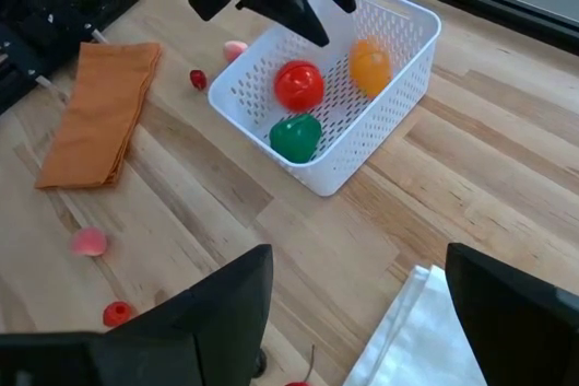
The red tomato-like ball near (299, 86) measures 0.052 m across.
